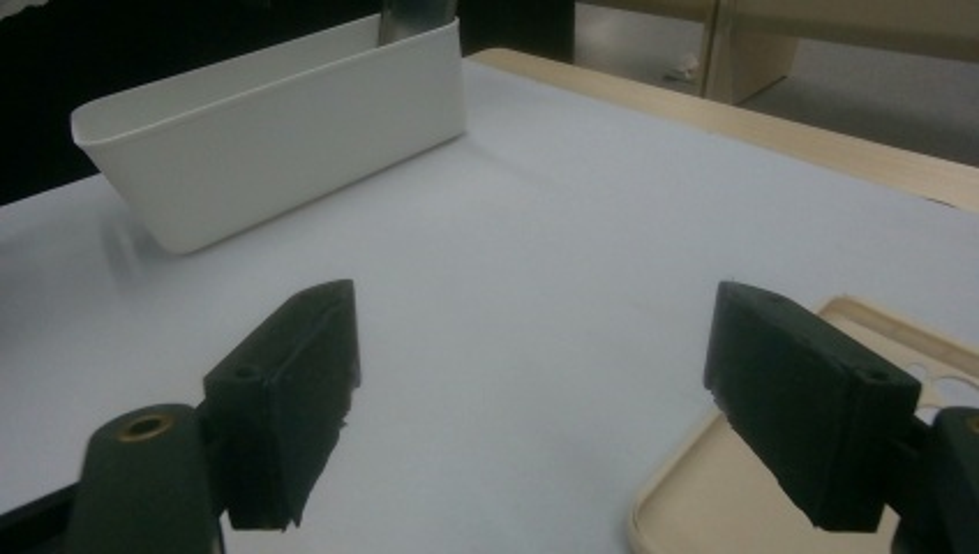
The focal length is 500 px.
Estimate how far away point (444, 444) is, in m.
0.225
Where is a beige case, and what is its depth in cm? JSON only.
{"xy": [712, 508], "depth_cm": 18.9}
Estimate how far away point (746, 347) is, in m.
0.086
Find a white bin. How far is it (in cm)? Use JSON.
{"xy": [218, 144], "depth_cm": 33.1}
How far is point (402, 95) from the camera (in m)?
0.392
